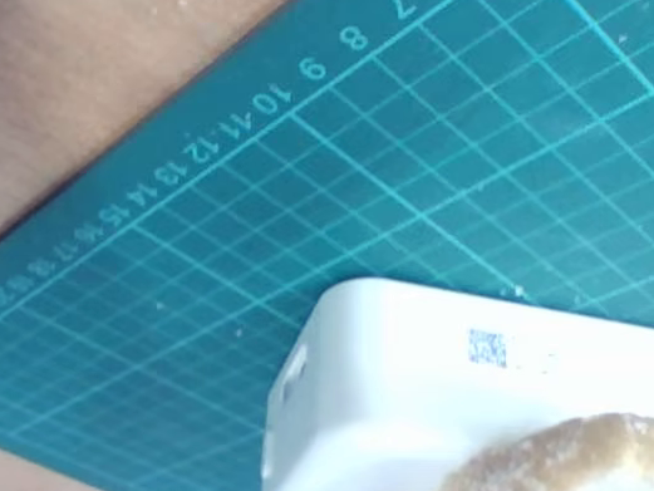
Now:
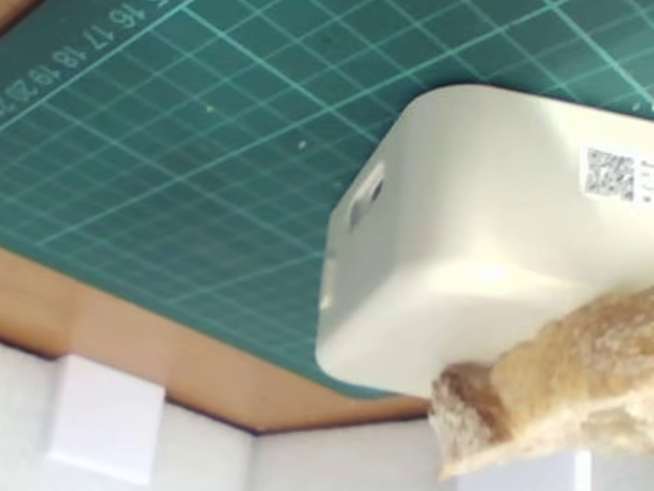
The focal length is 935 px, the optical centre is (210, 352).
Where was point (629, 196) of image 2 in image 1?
[503, 365]
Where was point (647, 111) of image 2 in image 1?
[512, 295]
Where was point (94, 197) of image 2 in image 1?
[63, 388]
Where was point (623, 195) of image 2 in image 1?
[498, 364]
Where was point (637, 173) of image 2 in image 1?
[508, 346]
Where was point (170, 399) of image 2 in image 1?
out of view
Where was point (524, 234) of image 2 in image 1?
[420, 394]
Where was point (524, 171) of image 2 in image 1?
[416, 345]
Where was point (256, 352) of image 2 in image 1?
out of view
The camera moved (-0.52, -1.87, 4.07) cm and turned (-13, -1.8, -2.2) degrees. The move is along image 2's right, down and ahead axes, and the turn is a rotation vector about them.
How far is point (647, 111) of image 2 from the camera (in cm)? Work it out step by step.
In image 1: (512, 295)
Lens distortion: too large to triangulate
Depth by eye ~ 24.8 cm
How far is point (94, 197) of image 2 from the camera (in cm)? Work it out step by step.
In image 1: (63, 388)
Lens distortion: small
Corrected for the turn = (63, 388) rotated by (13, 1.8, 2.2) degrees = (94, 169)
Disparity in y = 169 - 197 = -28 px
Pixels from centre = 169 - 352 = -183 px
Depth = (focal length * move down - pixels from centre * move ahead) / disparity = (935 * (-1.87) - (-183) * 4.07) / (-28) = (-1748.45 - (-744.81)) / (-28) = -1003.64 / (-28) = 35.8 cm
